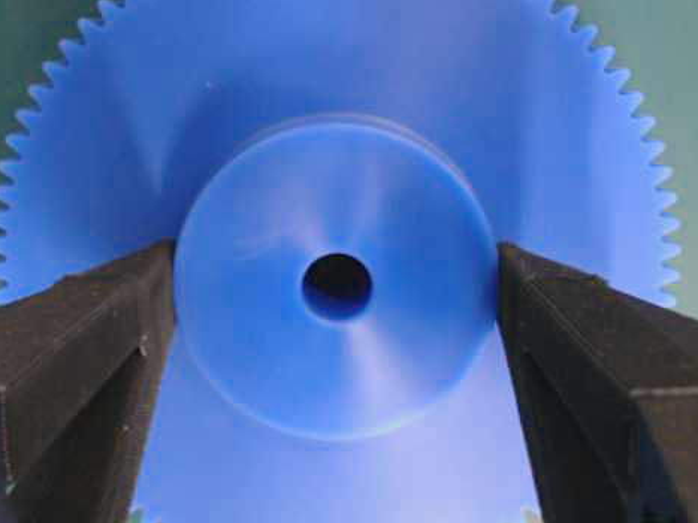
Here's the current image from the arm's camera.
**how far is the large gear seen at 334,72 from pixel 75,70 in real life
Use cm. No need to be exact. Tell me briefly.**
The straight-line distance between pixel 75,70 and the large gear seen at 334,72 is 4 cm.

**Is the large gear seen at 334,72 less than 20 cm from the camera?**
Yes.

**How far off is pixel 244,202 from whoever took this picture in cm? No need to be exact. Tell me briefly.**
The camera sees pixel 244,202 at a depth of 15 cm.

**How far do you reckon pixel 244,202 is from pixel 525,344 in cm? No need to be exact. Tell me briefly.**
Pixel 525,344 lies at a distance from pixel 244,202 of about 5 cm.

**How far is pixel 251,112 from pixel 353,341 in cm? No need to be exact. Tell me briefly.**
In the real scene, pixel 251,112 and pixel 353,341 are separated by 4 cm, point to point.

